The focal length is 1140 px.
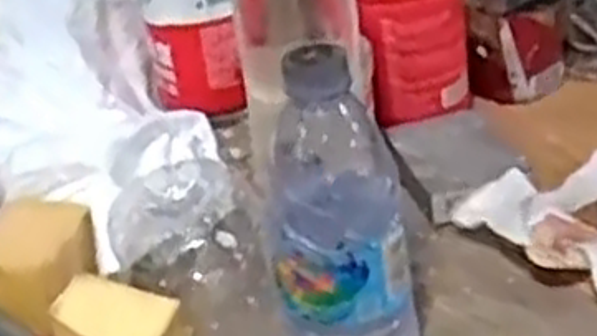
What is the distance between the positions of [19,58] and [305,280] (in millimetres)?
331

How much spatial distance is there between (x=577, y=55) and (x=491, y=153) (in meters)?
0.14

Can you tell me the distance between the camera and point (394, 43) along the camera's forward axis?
763 mm

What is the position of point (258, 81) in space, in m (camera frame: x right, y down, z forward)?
(-0.023, -0.050, 0.663)

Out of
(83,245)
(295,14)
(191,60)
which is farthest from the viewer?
(191,60)

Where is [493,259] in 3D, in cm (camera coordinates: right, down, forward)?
(11.3, 5.3, 67.1)

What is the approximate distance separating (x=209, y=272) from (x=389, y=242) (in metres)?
0.12

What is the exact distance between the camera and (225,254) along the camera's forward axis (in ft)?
2.05

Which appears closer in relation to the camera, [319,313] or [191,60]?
[319,313]

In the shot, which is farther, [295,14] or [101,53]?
[101,53]

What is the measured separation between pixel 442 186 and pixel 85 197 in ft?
0.73

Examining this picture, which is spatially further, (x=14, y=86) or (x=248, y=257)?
(x=14, y=86)

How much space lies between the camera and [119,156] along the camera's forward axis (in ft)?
2.30

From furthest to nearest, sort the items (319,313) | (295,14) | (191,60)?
(191,60)
(295,14)
(319,313)

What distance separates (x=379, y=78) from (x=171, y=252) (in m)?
0.22

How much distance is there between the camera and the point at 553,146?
0.78 m

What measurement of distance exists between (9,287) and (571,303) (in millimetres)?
317

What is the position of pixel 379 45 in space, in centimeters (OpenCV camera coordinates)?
(5.4, -8.1, 76.4)

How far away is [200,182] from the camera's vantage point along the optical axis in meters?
0.67

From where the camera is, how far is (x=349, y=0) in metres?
0.64

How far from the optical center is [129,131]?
0.70 m

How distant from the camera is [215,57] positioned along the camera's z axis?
30.21 inches

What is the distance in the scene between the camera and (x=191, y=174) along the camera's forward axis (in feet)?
2.22
